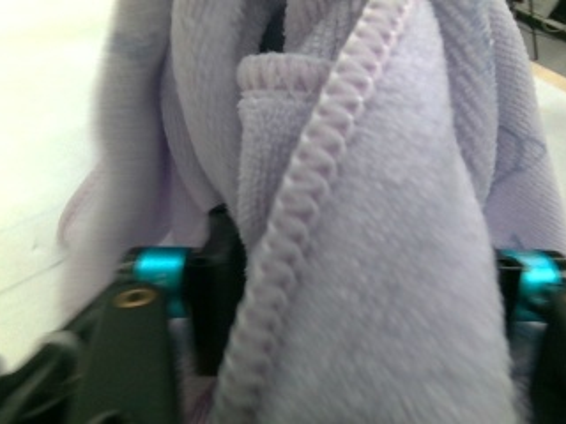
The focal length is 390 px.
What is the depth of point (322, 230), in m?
0.056
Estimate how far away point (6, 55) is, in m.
0.217
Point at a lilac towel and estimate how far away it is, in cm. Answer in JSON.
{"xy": [361, 140], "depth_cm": 5.8}
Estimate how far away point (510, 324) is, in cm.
7.9
